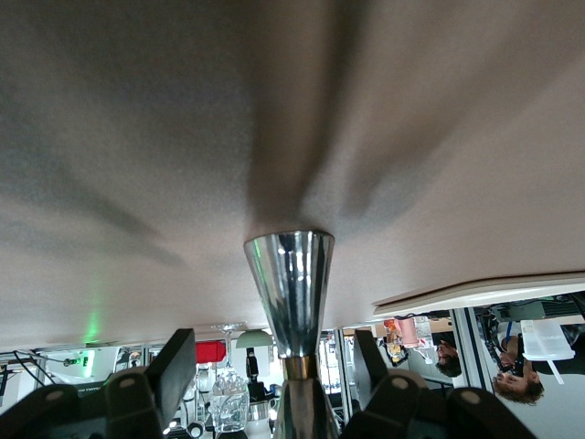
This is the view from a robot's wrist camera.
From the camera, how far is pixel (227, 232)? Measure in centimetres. About 13.6cm
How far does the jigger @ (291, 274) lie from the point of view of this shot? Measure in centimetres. About 14.3cm
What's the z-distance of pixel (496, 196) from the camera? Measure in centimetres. About 12.5cm
